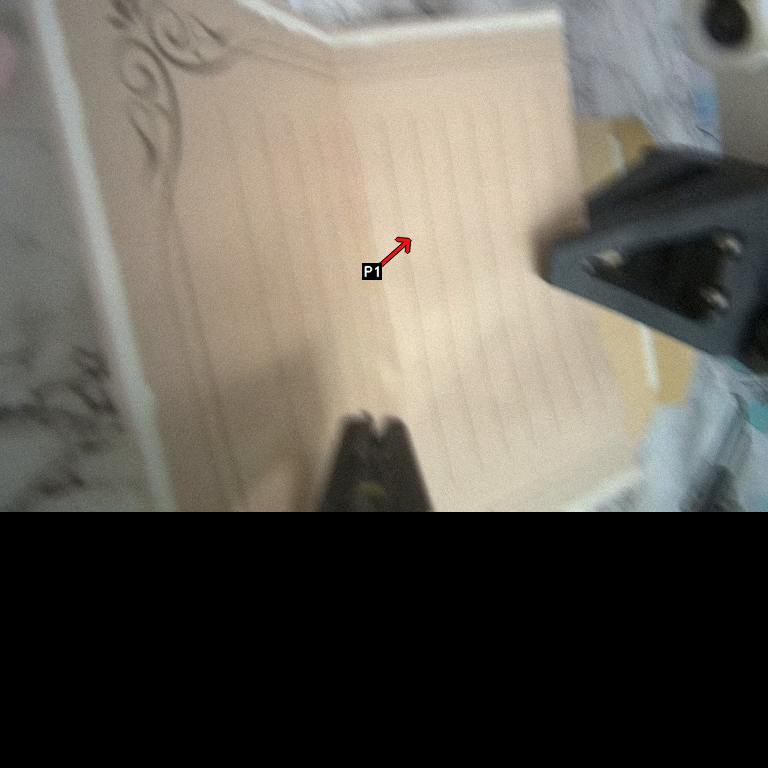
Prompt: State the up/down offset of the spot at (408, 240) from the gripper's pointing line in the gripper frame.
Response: Up: 0.012m.

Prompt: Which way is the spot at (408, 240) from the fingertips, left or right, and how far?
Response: Right: 0.015m.

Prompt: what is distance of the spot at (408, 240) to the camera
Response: 0.143m.

